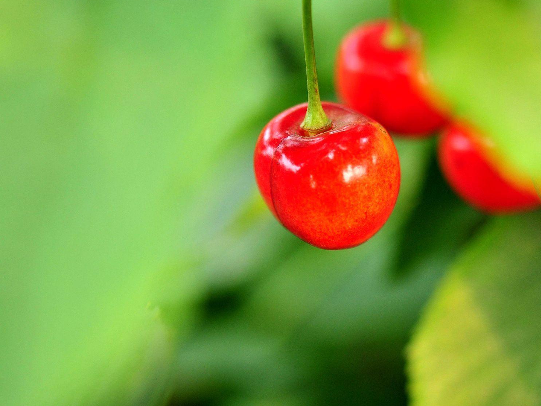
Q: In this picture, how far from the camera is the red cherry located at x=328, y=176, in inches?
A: about 5.3 in
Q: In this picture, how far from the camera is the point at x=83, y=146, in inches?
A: about 4.3 in
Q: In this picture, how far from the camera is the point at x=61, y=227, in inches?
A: about 4.1 in
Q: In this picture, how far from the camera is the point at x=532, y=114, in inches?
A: about 4.0 in
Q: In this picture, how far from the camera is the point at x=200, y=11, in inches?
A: about 5.0 in
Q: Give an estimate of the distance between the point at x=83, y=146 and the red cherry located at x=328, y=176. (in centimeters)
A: about 3.6 cm
